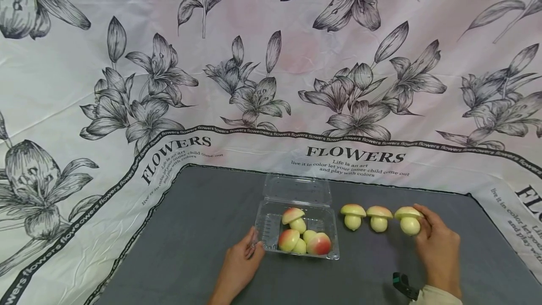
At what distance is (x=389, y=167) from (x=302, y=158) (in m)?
0.278

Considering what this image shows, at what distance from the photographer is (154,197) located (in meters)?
0.608

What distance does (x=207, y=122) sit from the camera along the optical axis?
0.631 metres

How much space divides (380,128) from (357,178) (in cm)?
21.2

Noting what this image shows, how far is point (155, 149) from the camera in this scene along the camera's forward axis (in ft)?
1.964

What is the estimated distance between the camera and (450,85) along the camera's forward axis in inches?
18.91

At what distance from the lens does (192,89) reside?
538 mm

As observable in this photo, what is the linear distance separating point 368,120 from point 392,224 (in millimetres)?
333

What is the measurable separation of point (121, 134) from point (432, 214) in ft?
2.381

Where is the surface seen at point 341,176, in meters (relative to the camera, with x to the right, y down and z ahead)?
(0.259, 0.092, 0.713)

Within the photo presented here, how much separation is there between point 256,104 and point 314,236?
41.8cm

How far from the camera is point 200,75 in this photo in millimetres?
517

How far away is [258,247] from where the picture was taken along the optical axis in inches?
18.74

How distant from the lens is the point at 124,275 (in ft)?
1.631

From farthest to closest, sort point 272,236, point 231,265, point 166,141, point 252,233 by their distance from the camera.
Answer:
point 166,141, point 272,236, point 252,233, point 231,265

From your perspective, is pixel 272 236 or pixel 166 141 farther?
pixel 166 141

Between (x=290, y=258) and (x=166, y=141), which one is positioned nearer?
(x=290, y=258)

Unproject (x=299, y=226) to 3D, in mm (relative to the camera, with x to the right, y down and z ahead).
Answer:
(89, 219, 557)

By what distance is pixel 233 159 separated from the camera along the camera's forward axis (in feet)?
2.412

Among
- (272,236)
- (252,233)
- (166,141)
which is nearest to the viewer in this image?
(252,233)

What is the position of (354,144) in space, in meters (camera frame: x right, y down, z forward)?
(0.271, -0.028, 0.637)

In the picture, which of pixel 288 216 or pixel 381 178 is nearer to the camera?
pixel 288 216

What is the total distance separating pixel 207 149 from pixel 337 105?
44.9cm
